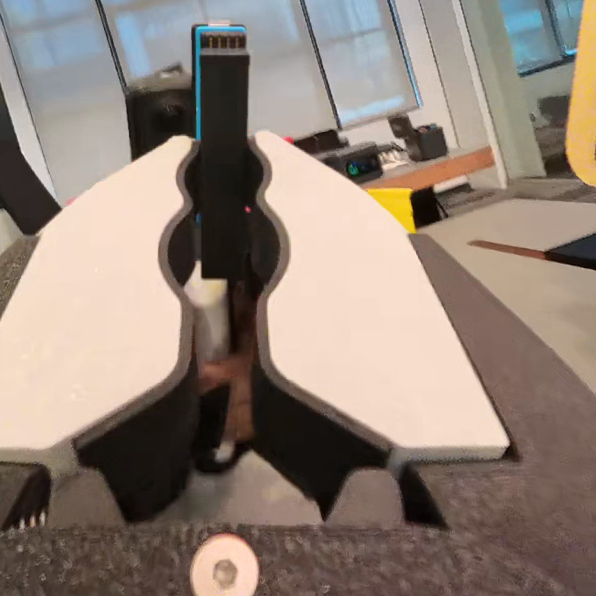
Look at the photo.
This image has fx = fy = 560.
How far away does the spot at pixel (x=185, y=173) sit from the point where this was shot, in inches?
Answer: 4.2in.
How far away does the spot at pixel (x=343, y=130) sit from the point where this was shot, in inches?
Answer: 173.6in.
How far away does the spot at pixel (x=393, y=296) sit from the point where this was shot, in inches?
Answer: 3.5in.
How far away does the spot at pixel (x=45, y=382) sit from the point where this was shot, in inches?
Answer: 2.8in.
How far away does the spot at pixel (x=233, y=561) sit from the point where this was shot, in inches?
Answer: 2.3in.
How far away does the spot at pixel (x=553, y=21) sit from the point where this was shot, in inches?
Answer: 184.2in.
